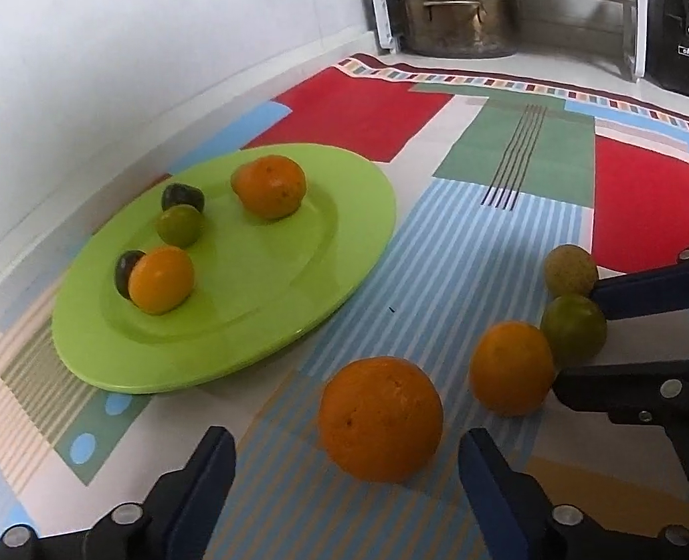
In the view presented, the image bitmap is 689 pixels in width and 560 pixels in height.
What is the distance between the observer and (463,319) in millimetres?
174

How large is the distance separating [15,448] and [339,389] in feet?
0.641

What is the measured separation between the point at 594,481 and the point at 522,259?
0.117m

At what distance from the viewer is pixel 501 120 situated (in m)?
0.331

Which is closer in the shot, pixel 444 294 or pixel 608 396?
pixel 608 396

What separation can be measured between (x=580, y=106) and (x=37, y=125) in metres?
0.490

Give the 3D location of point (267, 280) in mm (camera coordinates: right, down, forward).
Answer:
(-40, 0, 211)

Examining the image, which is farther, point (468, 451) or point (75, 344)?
point (75, 344)

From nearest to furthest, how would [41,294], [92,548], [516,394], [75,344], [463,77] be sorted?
1. [92,548]
2. [516,394]
3. [75,344]
4. [41,294]
5. [463,77]

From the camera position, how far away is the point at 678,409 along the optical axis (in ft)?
0.253

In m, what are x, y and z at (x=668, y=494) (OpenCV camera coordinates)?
(0.116, 0.071, 0.096)

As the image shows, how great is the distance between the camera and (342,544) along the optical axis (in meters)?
0.113

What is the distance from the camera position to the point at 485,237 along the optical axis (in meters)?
0.212

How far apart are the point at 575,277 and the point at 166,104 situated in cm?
35.6

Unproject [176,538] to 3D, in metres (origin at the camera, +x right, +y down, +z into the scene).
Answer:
(-0.033, 0.050, 0.064)

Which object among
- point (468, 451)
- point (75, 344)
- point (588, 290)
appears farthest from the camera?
point (75, 344)

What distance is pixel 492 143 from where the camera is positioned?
29.7 cm

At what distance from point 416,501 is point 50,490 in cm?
16.9

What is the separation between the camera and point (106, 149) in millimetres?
293

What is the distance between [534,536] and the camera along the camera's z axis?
6.0 cm

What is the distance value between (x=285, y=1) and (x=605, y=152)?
393 millimetres

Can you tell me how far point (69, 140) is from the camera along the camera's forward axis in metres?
0.260

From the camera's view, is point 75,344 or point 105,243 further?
point 105,243
